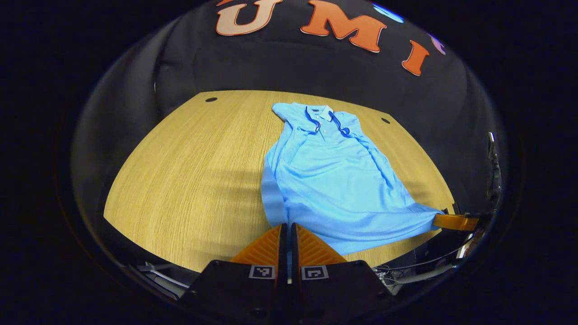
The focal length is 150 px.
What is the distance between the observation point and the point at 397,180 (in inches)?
11.51

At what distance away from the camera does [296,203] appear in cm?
21.2

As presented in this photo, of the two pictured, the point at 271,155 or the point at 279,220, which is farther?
the point at 271,155

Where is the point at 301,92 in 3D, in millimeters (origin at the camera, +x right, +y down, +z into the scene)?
(65, -414, 634)

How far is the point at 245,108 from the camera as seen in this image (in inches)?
18.56

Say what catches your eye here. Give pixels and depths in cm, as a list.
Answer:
- table (189, 171): 25.6 cm
- shirt (334, 180): 28.3 cm

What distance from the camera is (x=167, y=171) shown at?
0.245 metres

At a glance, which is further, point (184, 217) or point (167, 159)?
point (167, 159)

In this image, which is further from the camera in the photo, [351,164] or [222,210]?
[351,164]

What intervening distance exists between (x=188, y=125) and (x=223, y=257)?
43.4 cm

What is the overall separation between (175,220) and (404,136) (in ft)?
2.929

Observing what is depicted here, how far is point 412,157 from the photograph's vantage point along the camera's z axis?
1.319 ft

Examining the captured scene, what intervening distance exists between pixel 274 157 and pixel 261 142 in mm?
76

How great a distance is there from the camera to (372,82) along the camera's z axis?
524mm

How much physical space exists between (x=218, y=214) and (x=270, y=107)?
44.6 cm

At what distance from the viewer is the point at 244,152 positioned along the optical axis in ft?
1.032

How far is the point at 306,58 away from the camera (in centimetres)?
46.0

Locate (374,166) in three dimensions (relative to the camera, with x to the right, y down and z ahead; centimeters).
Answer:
(22.3, 0.3, 32.9)
